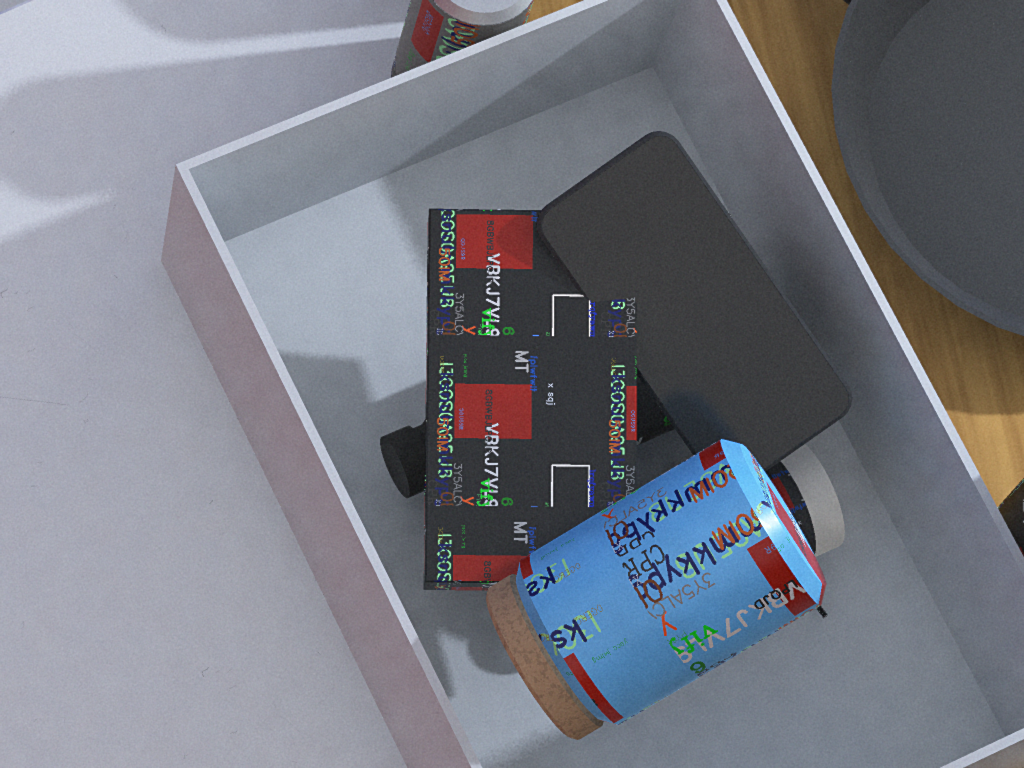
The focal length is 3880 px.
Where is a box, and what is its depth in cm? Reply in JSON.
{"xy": [517, 398], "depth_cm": 167.8}
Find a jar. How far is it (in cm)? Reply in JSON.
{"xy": [656, 590], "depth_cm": 158.7}
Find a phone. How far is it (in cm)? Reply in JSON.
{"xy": [695, 303], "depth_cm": 168.8}
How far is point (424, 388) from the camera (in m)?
1.788
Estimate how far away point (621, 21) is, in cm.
177.1
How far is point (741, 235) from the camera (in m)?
1.686
